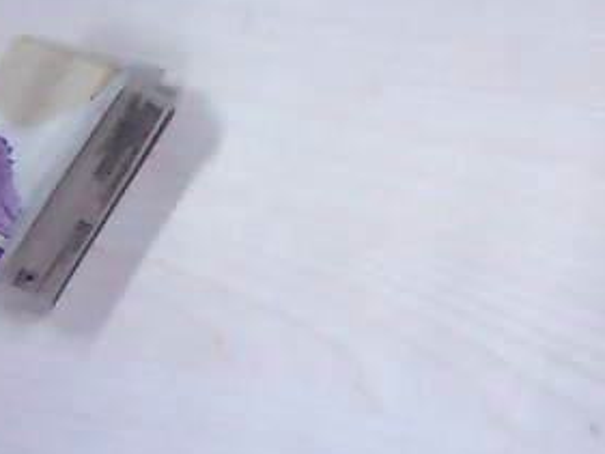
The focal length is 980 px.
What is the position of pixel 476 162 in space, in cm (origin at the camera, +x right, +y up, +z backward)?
(4.8, 1.8, -26.9)

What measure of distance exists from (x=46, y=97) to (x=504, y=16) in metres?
0.15

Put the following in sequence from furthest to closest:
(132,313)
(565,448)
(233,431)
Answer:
(132,313), (233,431), (565,448)

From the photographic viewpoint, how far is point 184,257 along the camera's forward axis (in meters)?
0.31

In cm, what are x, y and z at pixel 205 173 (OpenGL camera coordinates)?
(-3.0, 1.7, -31.8)

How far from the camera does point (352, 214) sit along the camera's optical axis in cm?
28.4

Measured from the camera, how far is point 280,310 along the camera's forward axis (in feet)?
0.93

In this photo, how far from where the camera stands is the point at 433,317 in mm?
259

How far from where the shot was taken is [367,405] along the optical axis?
0.26 m

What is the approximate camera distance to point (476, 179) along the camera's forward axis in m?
0.27

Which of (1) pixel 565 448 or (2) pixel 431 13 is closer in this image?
(1) pixel 565 448

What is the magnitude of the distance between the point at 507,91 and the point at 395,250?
0.182 feet

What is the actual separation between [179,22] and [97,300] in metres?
0.10

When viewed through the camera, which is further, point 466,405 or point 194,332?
point 194,332

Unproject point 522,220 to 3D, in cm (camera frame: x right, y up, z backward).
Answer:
(5.8, 0.1, -25.5)

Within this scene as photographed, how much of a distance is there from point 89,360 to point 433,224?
113 mm

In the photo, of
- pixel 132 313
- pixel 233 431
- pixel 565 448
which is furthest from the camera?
pixel 132 313

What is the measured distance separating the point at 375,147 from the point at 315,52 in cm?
4.5

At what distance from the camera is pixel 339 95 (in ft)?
0.99

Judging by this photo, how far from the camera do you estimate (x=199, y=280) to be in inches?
11.93

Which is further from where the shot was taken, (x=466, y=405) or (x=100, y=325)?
(x=100, y=325)

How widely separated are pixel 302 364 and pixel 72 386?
3.04 inches

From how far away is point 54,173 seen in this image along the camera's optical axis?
31.2 cm
